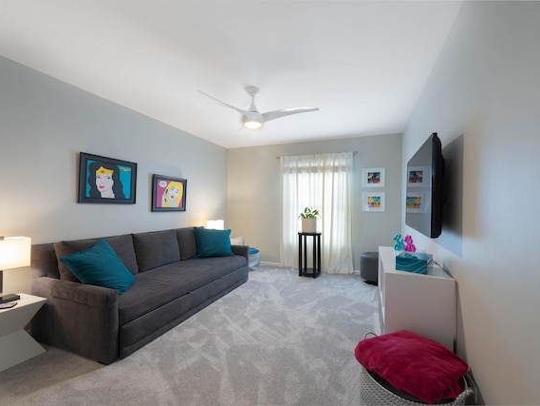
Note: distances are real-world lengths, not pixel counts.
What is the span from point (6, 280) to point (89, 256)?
2.45 ft

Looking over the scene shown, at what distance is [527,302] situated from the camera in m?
0.86

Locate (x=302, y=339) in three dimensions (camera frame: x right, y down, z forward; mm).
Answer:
(302, 1264, 2277)

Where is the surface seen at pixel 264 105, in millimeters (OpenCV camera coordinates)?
(-67, -1217, 3071)

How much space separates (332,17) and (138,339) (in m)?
2.92

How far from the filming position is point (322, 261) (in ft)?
15.3

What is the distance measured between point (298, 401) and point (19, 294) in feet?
8.35

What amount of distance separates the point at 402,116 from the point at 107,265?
4.01 m

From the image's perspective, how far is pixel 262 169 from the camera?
205 inches

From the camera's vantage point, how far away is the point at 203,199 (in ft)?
15.8

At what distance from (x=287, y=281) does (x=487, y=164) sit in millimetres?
3278

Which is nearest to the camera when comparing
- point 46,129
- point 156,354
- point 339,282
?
point 156,354

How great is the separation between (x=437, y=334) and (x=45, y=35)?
11.7 feet

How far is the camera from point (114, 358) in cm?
198

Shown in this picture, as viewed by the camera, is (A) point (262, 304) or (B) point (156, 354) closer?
(B) point (156, 354)

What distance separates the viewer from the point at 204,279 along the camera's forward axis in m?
3.04

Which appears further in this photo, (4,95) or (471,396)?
(4,95)

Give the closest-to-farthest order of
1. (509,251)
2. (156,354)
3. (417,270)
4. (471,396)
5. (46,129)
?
(509,251) → (471,396) → (417,270) → (156,354) → (46,129)

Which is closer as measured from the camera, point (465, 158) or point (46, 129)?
point (465, 158)

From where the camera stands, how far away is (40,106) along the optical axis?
8.15 ft

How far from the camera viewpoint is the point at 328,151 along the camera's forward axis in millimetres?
4744

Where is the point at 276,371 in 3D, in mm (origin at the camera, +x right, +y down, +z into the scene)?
(52, 1256, 1845)

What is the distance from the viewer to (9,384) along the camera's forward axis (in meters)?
1.74
